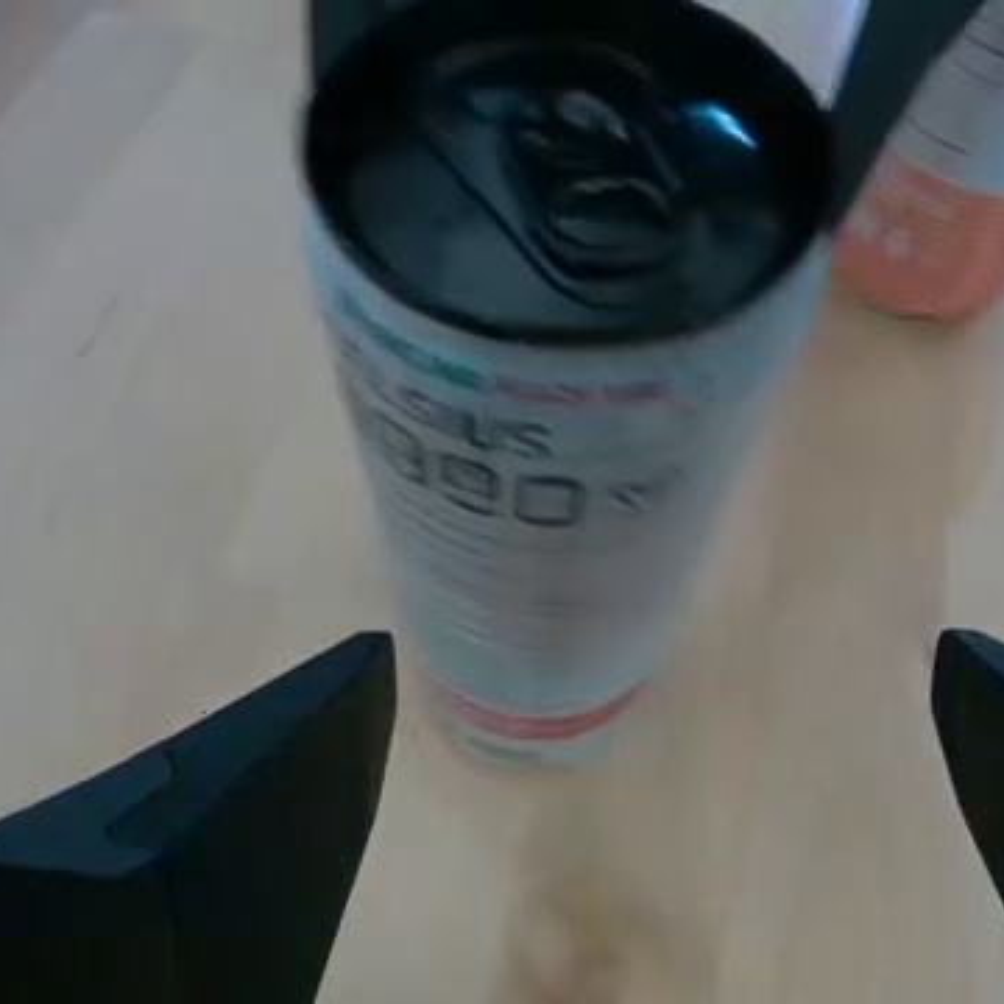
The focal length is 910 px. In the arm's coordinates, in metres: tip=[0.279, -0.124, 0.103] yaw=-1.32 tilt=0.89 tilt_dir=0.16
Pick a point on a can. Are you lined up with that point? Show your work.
Can: pixel (564, 363)
Going straight down, the gripper lands at: (567, 845)
Offset right in the image: about -0.014 m
Offset up in the image: about 0.018 m
Image right, in the arm's axes = (cos(yaw), sin(yaw)) = (cos(-1.32), sin(-1.32)) = (0.248, -0.969)
Image up, in the arm's axes = (-sin(yaw), cos(yaw)) = (0.969, 0.248)
Move = offset right * image right + offset up * image up = -0.014 * (0.248, -0.969) + 0.018 * (0.969, 0.248) = (0.014, 0.018) m
Target = tip + move = (0.279, -0.124) + (0.014, 0.018) = (0.293, -0.106) m
Distance to move = sqrt(0.014^2 + 0.018^2) = 0.023 m
Lined up (within 0.02 m)? 0.023 >= 0.02, so no
